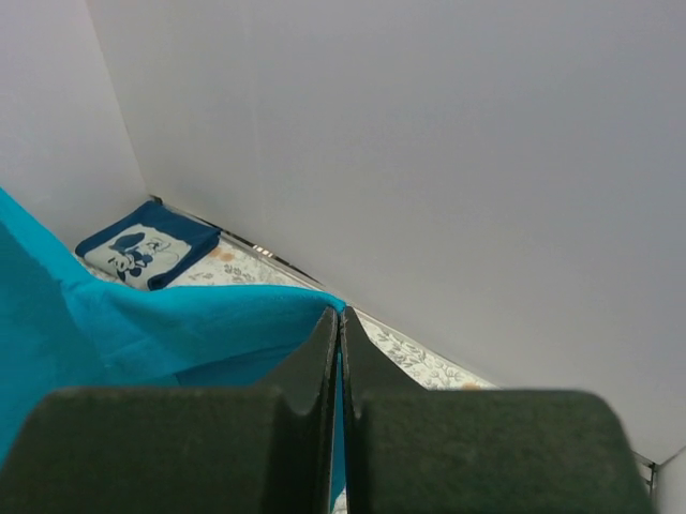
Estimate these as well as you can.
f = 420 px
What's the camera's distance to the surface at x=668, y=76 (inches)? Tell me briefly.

The surface at x=668, y=76 lies at roughly 15.7 in from the camera.

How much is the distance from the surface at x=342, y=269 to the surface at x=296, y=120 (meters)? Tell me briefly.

The distance from the surface at x=342, y=269 to the surface at x=296, y=120 is 0.295 m.

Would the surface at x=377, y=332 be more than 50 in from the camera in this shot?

no

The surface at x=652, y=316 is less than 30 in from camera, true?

yes

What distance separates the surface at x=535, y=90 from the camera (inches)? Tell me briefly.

Along the camera's viewing axis, the surface at x=535, y=90 is 18.4 in out.

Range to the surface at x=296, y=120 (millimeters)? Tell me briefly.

The camera is separated from the surface at x=296, y=120 by 689 mm.

